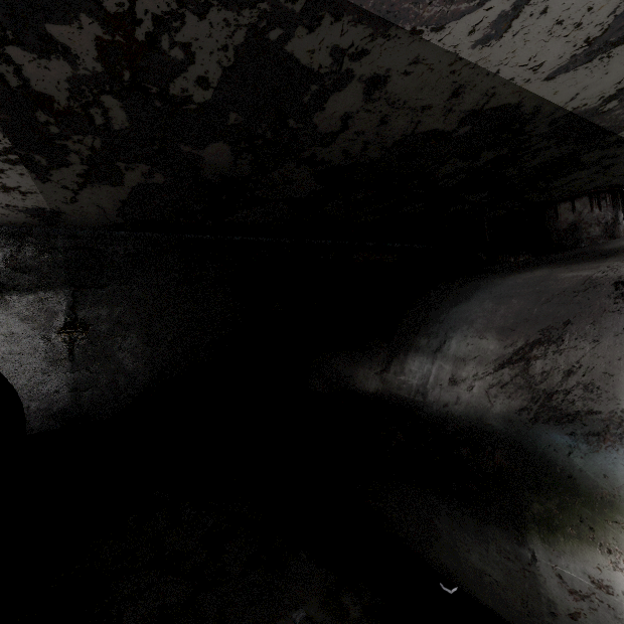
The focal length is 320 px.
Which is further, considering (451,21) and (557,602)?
(451,21)

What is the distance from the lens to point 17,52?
12.7ft

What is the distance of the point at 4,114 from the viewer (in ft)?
15.8

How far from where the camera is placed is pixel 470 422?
7.78ft

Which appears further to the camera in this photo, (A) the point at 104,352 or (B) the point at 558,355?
(A) the point at 104,352

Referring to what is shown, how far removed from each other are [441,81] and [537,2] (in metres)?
1.37

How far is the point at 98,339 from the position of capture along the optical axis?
9729 mm

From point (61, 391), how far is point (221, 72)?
940 cm

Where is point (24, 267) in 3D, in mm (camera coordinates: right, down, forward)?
(-8081, -1247, 9036)

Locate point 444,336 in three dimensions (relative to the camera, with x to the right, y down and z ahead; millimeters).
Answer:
(1190, 226, 2892)

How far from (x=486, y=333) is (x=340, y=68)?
14.3 ft

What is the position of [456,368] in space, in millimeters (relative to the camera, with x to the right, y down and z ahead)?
(1175, 466, 2617)

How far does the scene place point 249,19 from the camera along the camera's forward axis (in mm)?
3784

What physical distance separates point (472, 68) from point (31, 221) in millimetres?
10909

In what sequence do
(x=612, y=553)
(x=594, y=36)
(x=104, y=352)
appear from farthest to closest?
(x=104, y=352)
(x=594, y=36)
(x=612, y=553)

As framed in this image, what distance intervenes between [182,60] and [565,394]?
5.48m

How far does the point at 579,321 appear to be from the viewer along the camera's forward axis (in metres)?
2.07

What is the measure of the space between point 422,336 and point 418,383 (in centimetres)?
48

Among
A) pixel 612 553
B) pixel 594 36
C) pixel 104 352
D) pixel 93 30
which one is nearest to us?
pixel 612 553

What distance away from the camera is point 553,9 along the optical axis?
13.4ft

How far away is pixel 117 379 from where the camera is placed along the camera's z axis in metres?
9.87

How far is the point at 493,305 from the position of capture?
107 inches

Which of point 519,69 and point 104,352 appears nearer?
point 519,69
